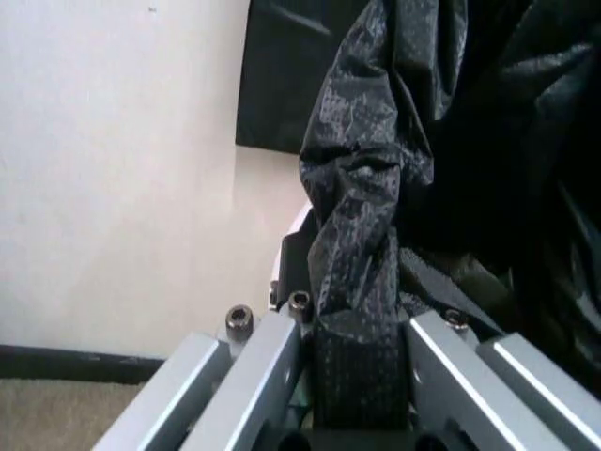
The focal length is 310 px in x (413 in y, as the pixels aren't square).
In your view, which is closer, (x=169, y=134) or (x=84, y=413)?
(x=169, y=134)

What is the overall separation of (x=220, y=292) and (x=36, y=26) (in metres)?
0.349

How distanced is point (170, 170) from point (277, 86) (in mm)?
180

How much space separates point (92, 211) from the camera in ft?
1.406

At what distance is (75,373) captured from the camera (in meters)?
0.544

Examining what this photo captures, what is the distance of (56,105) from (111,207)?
0.375 ft

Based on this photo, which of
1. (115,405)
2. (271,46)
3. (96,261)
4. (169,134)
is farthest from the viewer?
(115,405)

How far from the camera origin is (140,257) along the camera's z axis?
0.471 m

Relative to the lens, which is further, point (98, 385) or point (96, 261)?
point (98, 385)

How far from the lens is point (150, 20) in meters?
0.338

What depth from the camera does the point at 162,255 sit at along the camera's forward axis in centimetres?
47.4

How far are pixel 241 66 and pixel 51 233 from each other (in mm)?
343

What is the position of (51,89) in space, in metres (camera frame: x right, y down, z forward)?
(-0.294, -0.126, 0.354)

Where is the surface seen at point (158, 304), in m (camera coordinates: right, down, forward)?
(-0.238, 0.095, 0.513)

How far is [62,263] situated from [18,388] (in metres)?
0.215

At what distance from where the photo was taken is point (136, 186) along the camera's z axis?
421 millimetres

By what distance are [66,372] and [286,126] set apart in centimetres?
52.7

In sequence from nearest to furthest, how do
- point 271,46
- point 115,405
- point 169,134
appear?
point 271,46
point 169,134
point 115,405

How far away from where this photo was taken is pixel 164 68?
14.17 inches

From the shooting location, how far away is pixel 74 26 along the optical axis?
13.07 inches

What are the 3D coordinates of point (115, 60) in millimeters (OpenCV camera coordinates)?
(-214, -150, 350)

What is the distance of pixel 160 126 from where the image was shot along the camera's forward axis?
38.8 centimetres

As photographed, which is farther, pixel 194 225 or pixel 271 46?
pixel 194 225
